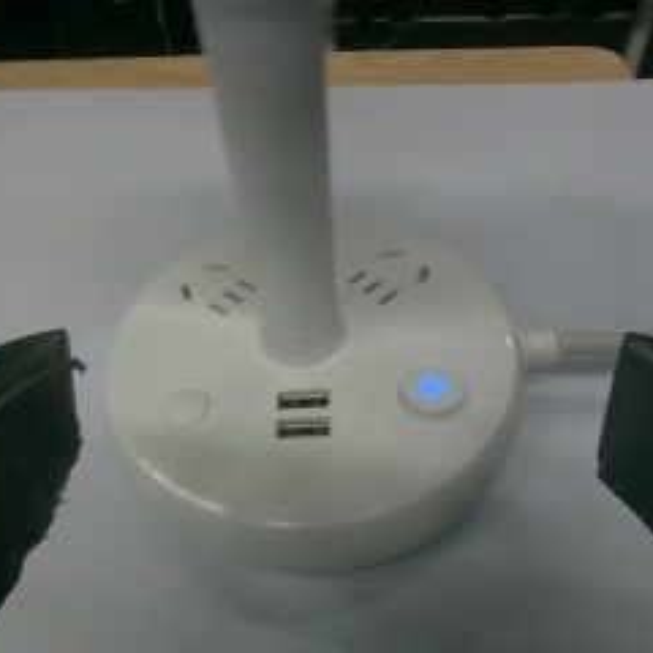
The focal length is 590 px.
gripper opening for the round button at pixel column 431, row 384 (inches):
0.6
